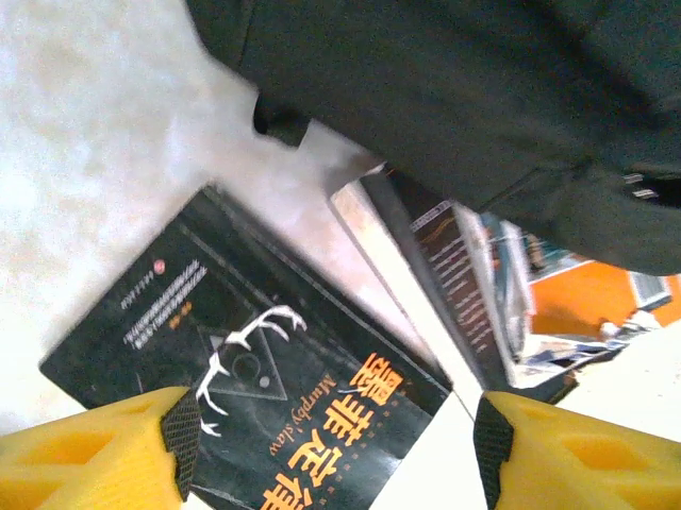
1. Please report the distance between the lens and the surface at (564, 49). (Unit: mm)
Somewhere near 158mm.
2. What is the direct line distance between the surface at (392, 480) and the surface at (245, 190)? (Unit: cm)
Best guess: 21.7cm.
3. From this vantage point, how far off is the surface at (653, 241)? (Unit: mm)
Approximately 220mm.
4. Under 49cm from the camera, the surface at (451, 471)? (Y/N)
Y
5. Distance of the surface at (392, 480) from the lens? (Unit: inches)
It's roughly 11.0in from the lens.
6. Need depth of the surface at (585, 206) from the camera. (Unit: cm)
20.3cm, roughly.
